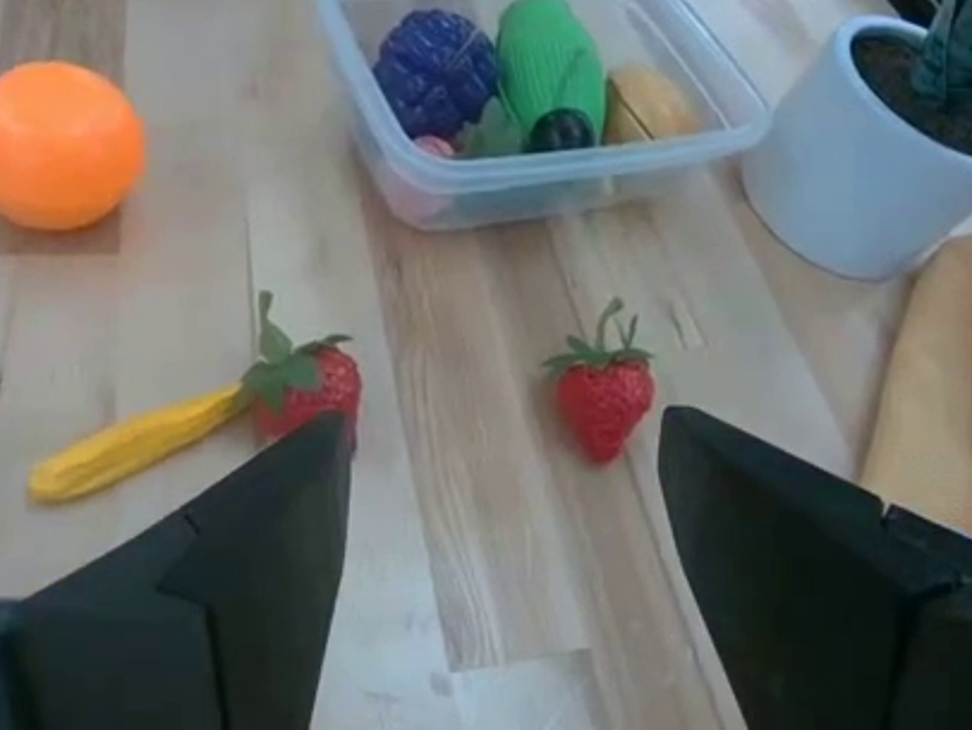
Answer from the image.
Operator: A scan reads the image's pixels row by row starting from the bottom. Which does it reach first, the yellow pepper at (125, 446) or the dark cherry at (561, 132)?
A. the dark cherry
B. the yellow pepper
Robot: B. the yellow pepper
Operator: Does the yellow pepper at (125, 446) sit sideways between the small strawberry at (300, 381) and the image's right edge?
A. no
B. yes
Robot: A. no
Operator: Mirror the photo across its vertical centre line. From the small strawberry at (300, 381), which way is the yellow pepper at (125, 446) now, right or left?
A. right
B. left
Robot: A. right
